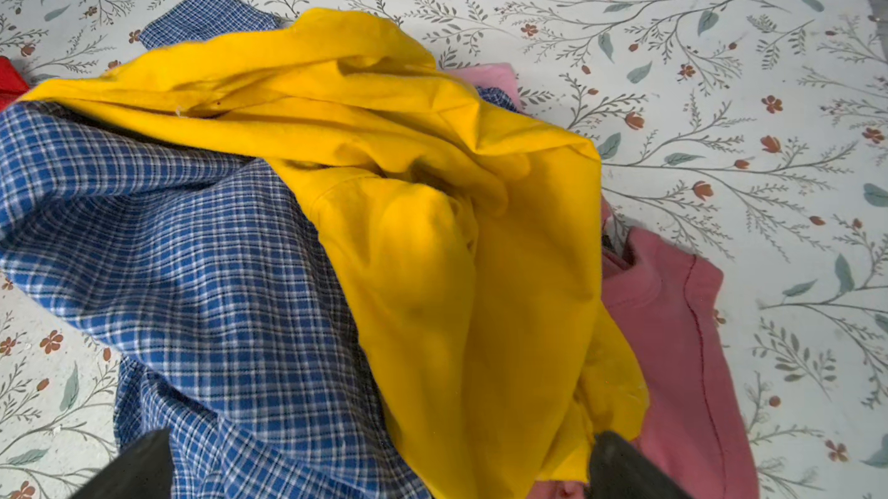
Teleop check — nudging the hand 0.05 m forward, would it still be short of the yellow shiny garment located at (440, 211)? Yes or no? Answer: Yes
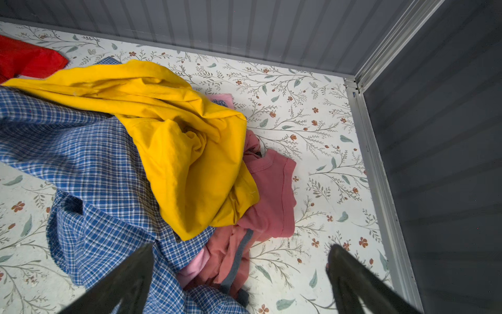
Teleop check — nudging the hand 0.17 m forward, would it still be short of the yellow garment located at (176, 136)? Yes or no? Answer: No
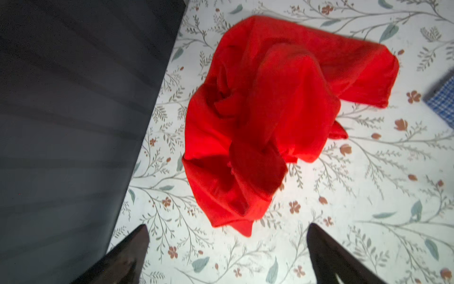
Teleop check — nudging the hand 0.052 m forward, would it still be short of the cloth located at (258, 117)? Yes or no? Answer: Yes
